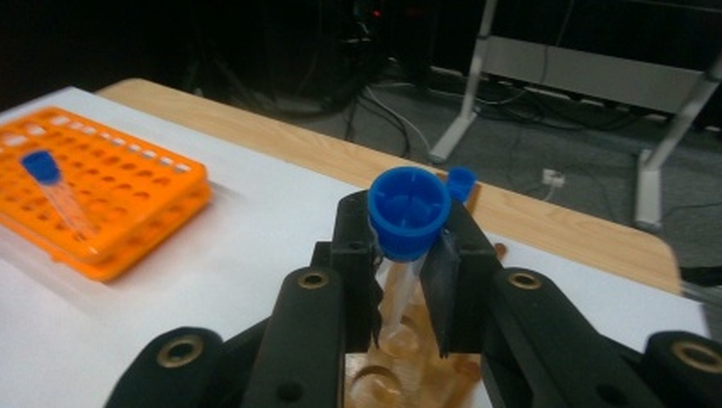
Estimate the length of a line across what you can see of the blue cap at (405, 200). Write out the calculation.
Real size ≈ 2.0 cm
Endpoints: (392, 169), (426, 248)
Apparent size = sqrt((426 - 392)^2 + (248 - 169)^2) = 86 px
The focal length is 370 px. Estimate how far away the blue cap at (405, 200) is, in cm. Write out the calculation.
Distance from the camera = focal length * real size / apparent size = 370 * 2.0 / 86 = 8.6 cm
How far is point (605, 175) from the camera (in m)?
1.451
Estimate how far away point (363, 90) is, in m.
1.955
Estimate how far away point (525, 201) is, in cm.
41.4
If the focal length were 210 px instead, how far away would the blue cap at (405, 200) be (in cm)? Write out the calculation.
Distance from the camera = focal length * real size / apparent size = 210 * 2.0 / 86 = 4.9 cm
